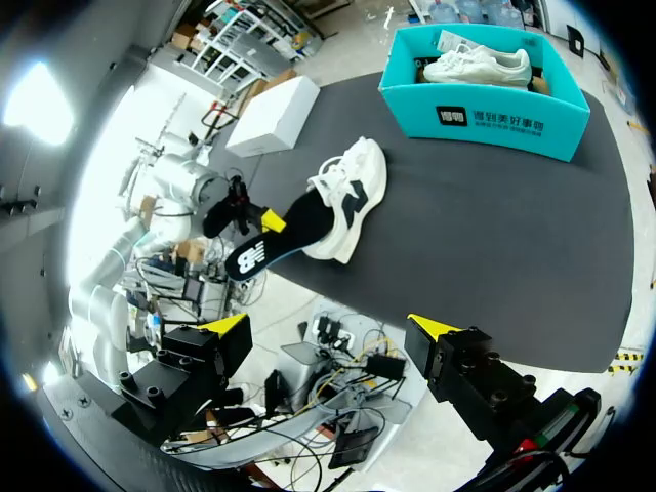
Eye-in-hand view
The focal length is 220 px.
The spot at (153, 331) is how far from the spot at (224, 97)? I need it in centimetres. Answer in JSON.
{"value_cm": 496.4}
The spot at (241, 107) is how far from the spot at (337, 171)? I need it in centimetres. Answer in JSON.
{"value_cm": 279.9}
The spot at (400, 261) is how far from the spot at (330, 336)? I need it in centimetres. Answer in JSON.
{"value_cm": 87.9}
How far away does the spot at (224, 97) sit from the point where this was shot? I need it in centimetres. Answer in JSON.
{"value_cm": 385.1}
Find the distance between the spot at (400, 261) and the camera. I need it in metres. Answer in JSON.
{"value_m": 0.399}
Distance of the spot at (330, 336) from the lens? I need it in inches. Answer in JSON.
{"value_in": 44.1}
